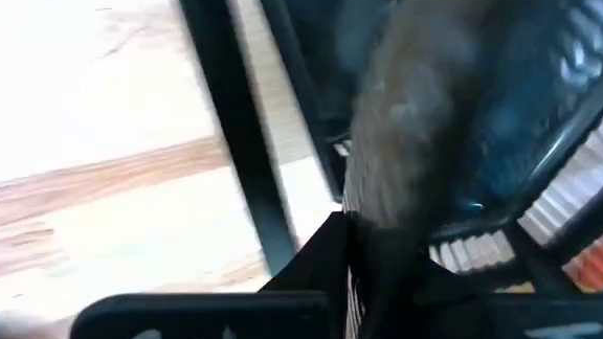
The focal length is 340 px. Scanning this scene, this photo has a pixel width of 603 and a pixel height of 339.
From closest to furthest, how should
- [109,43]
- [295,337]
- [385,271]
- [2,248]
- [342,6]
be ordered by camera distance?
[295,337], [385,271], [342,6], [109,43], [2,248]

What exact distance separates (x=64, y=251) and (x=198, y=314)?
31.4 centimetres

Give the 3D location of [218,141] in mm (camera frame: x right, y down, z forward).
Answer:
(-65, -22, 270)

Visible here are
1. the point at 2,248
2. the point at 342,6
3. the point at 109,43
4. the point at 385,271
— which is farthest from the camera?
the point at 2,248

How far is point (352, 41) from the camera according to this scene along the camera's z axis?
15.7cm

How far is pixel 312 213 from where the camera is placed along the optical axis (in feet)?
1.066

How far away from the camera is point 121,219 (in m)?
0.283

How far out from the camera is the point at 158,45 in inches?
8.98

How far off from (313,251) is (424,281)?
25 millimetres

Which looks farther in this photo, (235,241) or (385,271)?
(235,241)

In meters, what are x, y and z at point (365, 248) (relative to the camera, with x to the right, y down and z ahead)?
(0.016, 0.019, 0.083)

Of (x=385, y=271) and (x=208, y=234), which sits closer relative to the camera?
(x=385, y=271)

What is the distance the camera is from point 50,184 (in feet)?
0.843

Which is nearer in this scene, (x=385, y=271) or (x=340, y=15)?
(x=385, y=271)

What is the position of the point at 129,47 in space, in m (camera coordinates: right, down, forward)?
(-0.113, -0.080, 0.225)

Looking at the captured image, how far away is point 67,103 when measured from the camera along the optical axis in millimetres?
233

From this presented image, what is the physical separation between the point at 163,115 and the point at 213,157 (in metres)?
0.048

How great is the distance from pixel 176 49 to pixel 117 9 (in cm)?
3.9

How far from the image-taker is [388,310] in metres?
0.067

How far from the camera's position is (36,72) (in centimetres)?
22.1

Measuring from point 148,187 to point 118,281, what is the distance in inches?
4.06

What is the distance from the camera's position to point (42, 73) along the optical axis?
222 mm

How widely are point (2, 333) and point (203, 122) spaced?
265 millimetres
